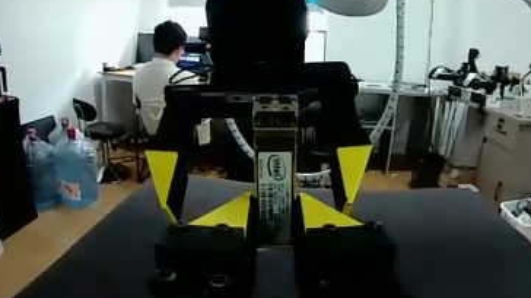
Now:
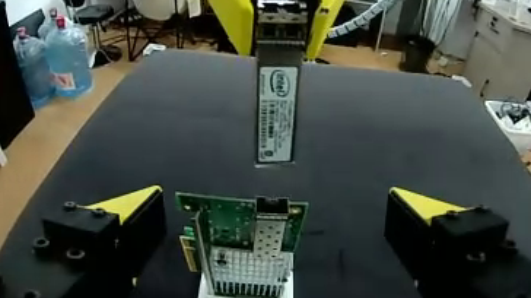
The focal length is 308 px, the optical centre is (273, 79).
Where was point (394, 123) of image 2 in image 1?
[400, 239]
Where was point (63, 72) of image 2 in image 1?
[70, 181]
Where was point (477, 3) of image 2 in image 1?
[483, 109]
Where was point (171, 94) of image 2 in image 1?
hidden
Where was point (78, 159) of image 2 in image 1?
[78, 262]
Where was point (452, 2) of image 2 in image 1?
[458, 113]
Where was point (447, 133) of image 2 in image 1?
[455, 241]
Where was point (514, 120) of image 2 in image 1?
out of view
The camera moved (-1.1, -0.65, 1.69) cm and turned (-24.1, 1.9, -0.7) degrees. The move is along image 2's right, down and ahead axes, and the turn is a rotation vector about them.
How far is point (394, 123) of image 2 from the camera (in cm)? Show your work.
Match in image 1: (400, 239)
Lens distortion: too large to triangulate
Estimated depth: about 45.1 cm
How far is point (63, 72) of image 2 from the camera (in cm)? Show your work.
Match in image 1: (70, 181)
Lens distortion: too large to triangulate
Estimated depth: about 153.7 cm
